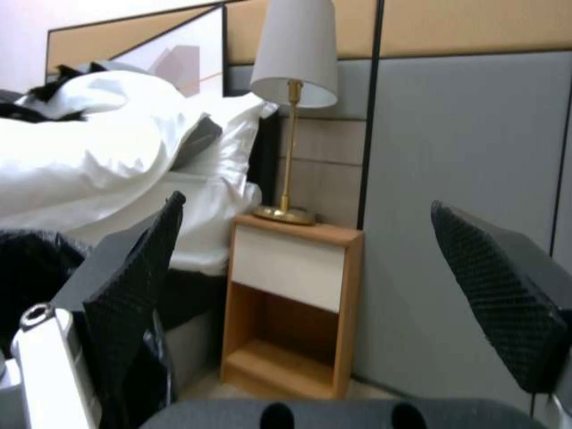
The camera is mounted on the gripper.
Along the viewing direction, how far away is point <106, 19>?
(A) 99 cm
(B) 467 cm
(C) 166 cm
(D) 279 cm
C
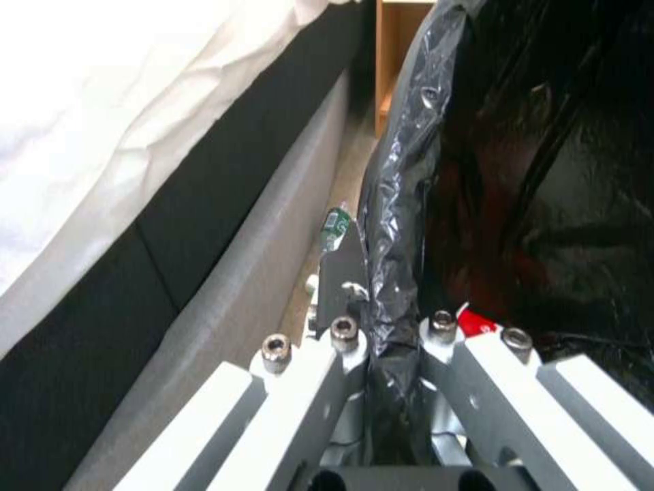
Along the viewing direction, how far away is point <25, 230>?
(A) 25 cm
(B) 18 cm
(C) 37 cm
B
